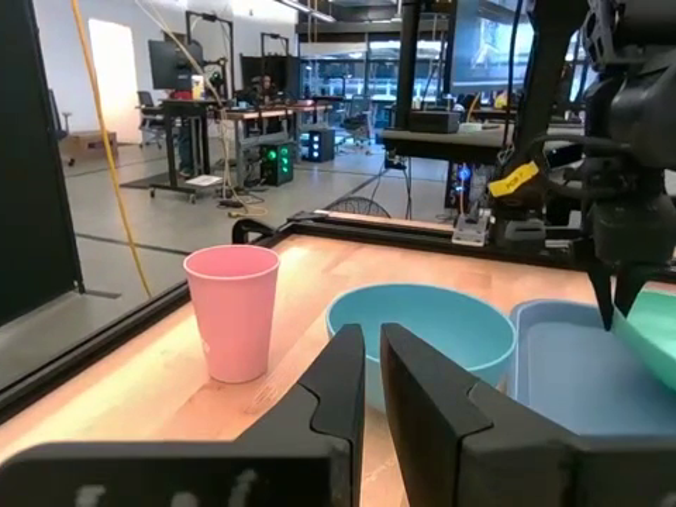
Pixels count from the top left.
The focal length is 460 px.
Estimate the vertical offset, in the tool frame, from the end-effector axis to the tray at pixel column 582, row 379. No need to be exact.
21 centimeters down
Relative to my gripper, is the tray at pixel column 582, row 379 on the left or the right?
Right
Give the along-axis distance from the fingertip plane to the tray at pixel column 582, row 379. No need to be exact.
28 centimeters
